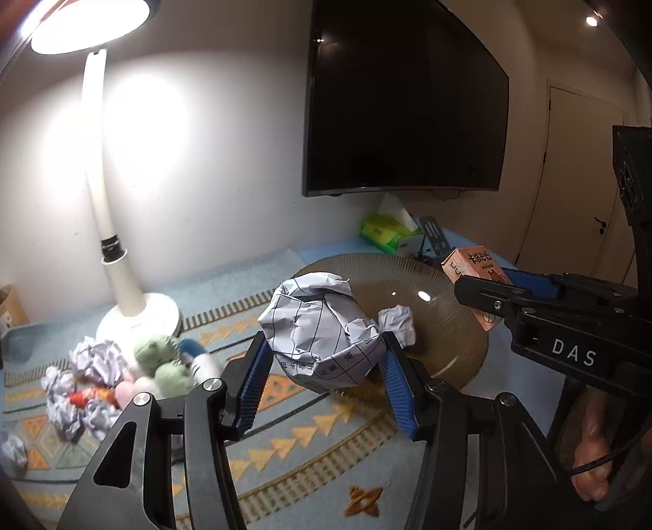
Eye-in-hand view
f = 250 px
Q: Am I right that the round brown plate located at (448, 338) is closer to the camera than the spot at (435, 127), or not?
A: yes
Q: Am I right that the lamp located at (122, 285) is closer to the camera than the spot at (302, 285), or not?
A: no
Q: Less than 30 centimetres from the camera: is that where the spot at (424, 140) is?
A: no
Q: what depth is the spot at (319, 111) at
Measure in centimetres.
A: 31.2 centimetres
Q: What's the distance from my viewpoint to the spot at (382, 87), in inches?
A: 13.3 inches
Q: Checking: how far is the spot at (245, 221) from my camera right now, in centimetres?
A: 44.4 centimetres
